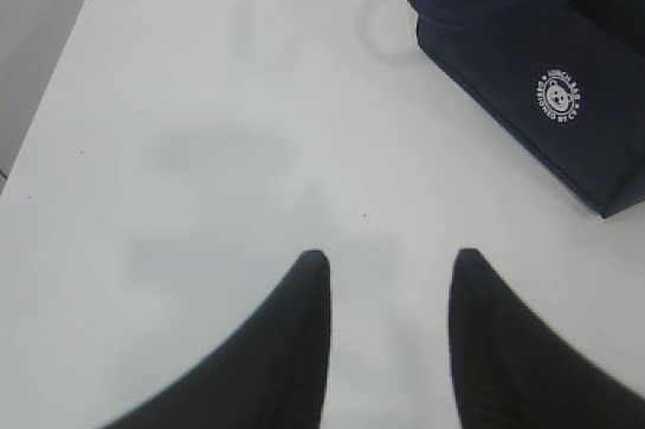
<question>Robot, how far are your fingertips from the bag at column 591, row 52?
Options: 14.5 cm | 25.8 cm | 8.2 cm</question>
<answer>25.8 cm</answer>
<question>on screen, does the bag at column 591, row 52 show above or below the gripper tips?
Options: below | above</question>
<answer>above</answer>
